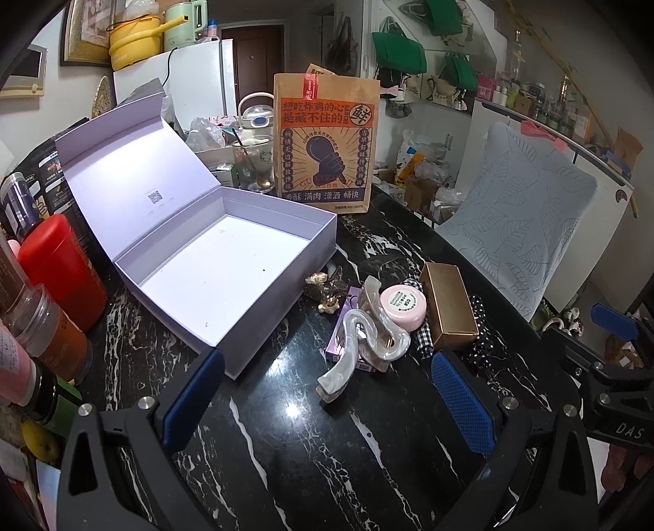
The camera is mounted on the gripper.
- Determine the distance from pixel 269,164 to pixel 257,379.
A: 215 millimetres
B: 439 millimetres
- B
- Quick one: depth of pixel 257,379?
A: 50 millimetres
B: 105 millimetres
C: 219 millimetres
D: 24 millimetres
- C
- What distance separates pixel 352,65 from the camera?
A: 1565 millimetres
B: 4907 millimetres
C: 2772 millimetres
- A
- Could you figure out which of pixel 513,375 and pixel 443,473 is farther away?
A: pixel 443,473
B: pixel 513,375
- B
